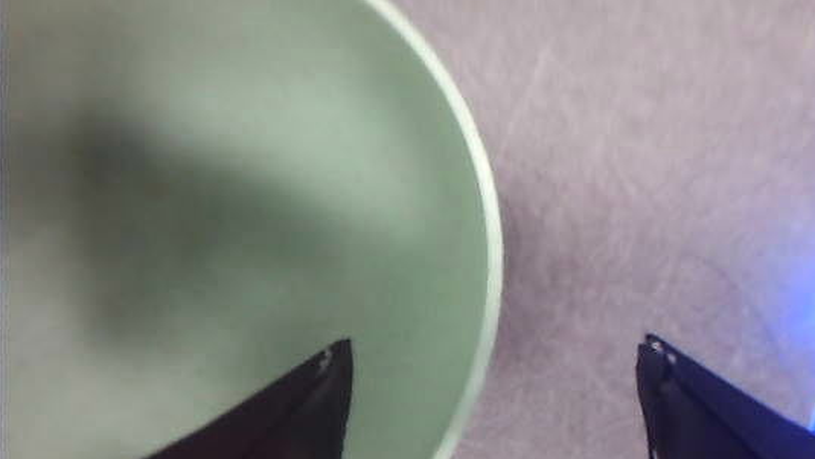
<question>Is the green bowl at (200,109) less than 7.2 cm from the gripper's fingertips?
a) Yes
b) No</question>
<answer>b</answer>
